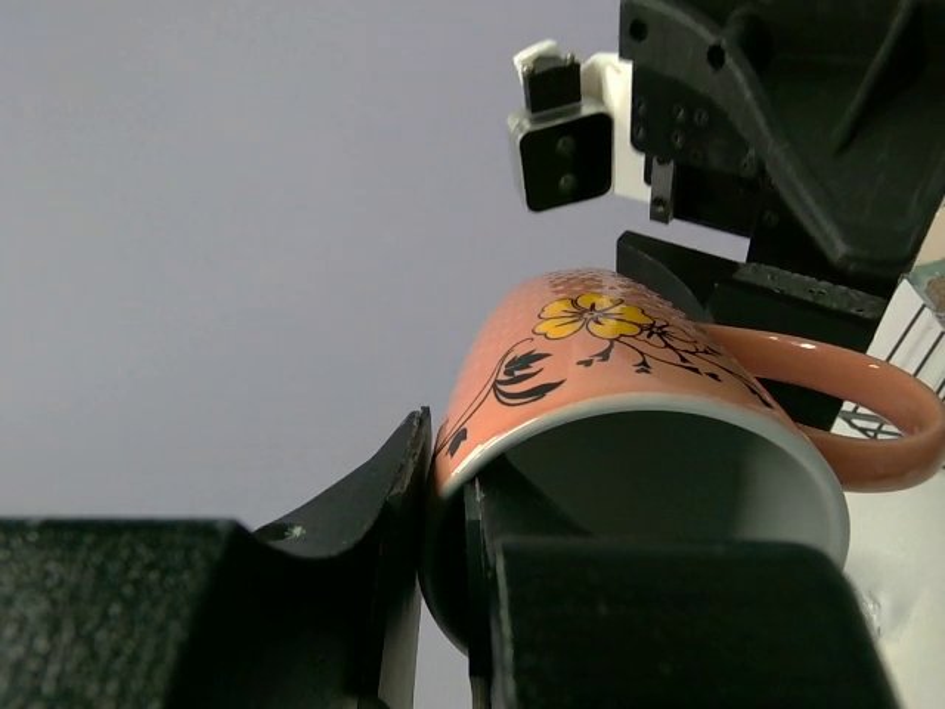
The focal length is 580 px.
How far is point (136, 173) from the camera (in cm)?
57.0
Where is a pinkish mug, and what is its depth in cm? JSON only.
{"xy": [622, 451], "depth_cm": 15.7}
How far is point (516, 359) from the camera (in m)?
0.118
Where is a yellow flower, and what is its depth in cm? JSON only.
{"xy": [606, 316], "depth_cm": 11.9}
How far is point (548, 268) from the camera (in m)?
0.721
